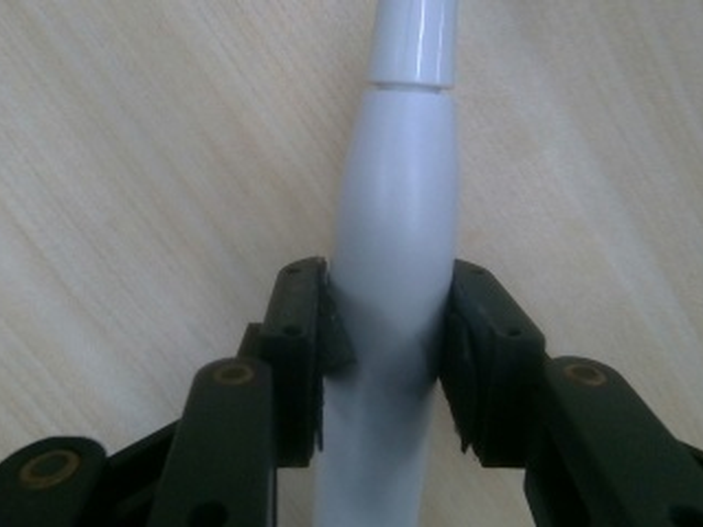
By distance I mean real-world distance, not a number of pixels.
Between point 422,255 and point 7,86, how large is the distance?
112mm

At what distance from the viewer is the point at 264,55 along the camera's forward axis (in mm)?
117

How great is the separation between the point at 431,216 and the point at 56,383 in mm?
120

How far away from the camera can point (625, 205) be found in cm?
13.2

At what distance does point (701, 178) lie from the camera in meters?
0.131

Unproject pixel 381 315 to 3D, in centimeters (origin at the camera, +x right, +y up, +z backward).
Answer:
(0.5, -0.9, -8.6)

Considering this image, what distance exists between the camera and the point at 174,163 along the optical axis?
0.122 metres

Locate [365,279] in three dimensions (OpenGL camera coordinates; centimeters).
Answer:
(0.2, -0.3, -8.5)

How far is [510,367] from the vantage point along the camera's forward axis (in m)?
0.072

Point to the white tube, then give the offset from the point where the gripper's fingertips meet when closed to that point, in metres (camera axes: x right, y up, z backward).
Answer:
(398, 231), offset (0.003, 0.012, 0.031)

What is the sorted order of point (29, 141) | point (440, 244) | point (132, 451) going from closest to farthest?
point (132, 451), point (440, 244), point (29, 141)

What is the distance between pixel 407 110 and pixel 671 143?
0.091 meters

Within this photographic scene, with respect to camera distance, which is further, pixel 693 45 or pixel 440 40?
pixel 693 45

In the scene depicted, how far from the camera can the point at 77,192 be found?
0.122 metres

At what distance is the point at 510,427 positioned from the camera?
7.5 cm

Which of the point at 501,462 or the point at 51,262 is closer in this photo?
the point at 501,462

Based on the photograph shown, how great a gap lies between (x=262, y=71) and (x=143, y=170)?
0.131 ft

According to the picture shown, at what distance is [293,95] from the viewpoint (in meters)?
0.120
